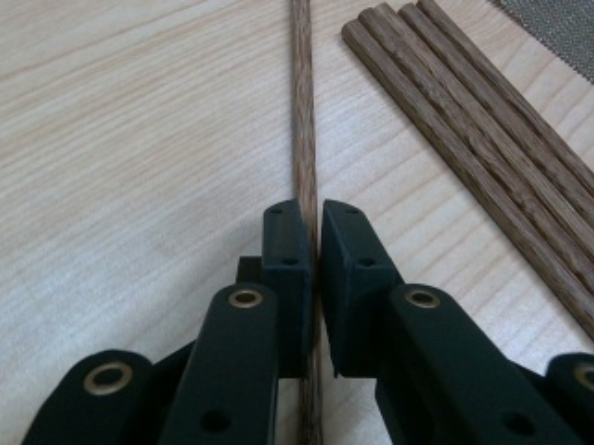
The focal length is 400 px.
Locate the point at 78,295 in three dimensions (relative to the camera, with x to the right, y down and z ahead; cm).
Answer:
(-5.9, 2.0, 10.4)

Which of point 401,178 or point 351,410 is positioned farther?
point 401,178

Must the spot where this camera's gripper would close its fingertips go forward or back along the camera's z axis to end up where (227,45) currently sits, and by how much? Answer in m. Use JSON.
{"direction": "forward", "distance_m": 0.027}

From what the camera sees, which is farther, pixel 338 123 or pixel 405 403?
pixel 338 123

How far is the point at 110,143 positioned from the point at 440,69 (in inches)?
4.37

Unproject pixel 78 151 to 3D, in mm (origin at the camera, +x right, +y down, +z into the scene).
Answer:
(-67, -22, 120)

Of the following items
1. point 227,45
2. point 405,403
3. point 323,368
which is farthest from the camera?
point 227,45

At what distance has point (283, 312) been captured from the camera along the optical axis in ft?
0.258

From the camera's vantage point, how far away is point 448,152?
0.129 metres

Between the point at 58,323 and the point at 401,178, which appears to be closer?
the point at 58,323

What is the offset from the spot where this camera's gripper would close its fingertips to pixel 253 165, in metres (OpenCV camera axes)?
(-0.016, -0.025, 0.010)

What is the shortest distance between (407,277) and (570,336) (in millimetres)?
46

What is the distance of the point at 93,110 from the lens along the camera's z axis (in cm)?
12.6

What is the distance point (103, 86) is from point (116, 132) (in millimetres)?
19

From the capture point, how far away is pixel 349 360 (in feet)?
0.267

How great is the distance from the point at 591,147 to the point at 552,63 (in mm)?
35

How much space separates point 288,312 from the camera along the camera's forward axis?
7.9 centimetres

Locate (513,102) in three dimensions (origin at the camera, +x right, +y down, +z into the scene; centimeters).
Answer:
(7.0, -3.9, 13.5)

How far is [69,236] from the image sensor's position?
11.0 cm

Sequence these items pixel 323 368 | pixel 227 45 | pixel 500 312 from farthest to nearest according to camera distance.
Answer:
pixel 227 45, pixel 500 312, pixel 323 368

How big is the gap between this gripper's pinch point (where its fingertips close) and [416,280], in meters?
0.032

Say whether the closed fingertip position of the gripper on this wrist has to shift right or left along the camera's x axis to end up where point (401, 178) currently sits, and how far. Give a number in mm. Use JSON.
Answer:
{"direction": "right", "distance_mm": 29}

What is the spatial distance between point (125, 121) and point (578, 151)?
148 millimetres

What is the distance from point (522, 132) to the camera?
0.131 metres

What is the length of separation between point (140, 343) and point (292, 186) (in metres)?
0.061

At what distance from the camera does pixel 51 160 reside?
118 mm

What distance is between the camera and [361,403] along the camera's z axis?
0.310 ft
